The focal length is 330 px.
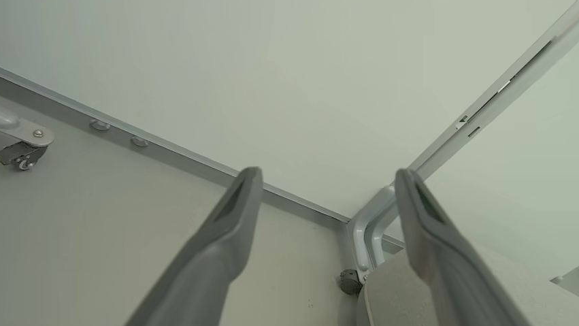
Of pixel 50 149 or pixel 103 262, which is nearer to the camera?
pixel 103 262

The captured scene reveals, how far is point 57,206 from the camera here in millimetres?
588

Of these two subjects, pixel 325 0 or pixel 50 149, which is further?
pixel 50 149

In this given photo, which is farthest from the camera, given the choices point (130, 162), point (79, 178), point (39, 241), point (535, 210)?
point (535, 210)

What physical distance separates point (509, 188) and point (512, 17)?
1.615 ft

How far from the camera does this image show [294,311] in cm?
69.8

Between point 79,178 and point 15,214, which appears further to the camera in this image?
point 79,178

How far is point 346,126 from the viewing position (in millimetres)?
740

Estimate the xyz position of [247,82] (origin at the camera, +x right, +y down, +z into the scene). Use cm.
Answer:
(-7.9, -15.7, 66.4)

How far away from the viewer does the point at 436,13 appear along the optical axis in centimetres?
59.5

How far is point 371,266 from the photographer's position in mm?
865

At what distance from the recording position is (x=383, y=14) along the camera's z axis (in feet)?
1.953

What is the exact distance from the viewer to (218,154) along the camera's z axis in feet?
2.513

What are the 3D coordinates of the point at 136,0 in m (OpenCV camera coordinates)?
(-0.251, -0.268, 0.564)

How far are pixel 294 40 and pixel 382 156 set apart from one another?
35.2 centimetres

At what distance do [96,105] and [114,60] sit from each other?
10.8cm

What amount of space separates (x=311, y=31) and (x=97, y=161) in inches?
19.44

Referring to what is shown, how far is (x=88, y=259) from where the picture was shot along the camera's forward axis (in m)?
0.555

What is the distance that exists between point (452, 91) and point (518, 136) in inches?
9.60

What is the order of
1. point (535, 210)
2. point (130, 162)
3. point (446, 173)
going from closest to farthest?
point (130, 162) → point (446, 173) → point (535, 210)

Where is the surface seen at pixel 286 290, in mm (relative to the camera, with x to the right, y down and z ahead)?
(-6, 277, 725)

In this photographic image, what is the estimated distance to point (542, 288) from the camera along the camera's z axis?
616 mm

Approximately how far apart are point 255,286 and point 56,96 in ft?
1.752
